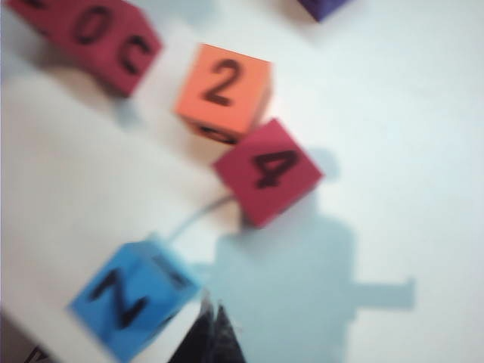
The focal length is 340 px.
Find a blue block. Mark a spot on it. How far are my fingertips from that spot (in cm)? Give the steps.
Where the fingertips would meet: at (214, 314), depth ≈ 9.6 cm
Blue block: at (132, 299), depth ≈ 20.3 cm
Ahead = object depth - fingertip depth = 20.3 - 9.6 = 10.7 cm
Right of the fingertips ≈ -5.8 cm
Down from the fingertips ≈ 3.3 cm
Straight-line distance = √(ahead² + right² + down²) = √(10.7² + (-5.8)² + 3.3²) = 12.6 cm
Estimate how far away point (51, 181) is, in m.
0.28
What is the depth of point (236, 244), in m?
0.25
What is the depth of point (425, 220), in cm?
24.0
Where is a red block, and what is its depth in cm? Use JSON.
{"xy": [268, 170], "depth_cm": 20.9}
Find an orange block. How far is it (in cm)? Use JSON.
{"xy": [223, 91], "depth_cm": 22.2}
